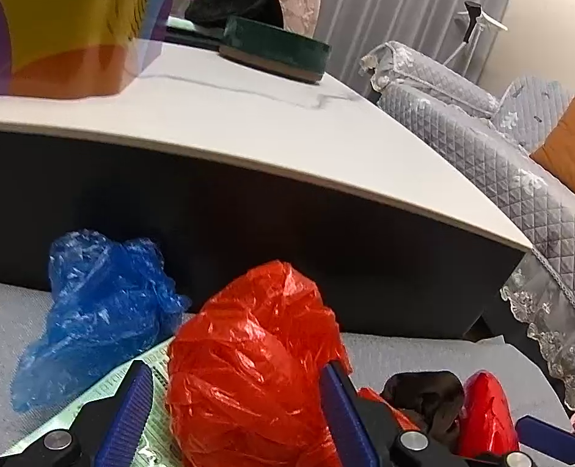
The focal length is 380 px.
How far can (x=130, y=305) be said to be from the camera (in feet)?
0.501

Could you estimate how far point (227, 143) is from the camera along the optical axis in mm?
174

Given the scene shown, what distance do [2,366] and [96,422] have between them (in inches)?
4.28

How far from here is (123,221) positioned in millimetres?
170

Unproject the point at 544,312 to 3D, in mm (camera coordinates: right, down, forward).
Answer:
(566, 149, 668)

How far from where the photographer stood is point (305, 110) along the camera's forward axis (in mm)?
302

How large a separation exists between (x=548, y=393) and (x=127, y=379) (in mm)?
363

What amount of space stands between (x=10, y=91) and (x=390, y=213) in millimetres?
217

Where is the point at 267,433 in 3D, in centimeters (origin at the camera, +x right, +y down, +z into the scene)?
(-0.5, 6.3, 10.8)

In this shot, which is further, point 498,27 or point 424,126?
point 498,27

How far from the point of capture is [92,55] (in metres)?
0.162

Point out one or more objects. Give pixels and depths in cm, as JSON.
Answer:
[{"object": "dark green bowl", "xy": [274, 52], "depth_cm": 42.3}, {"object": "blue plastic bag", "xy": [102, 314], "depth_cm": 13.7}, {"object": "low white-topped table", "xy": [238, 119], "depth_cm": 21.6}, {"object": "crumpled orange-red plastic bag", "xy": [256, 381], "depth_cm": 11.0}]

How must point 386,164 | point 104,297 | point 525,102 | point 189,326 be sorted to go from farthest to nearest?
point 525,102 → point 386,164 → point 104,297 → point 189,326

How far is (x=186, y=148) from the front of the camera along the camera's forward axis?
159 mm

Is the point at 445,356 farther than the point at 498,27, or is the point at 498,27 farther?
the point at 498,27

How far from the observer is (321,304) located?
0.129 meters

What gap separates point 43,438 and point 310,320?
0.089m

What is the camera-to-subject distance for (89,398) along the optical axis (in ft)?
0.435
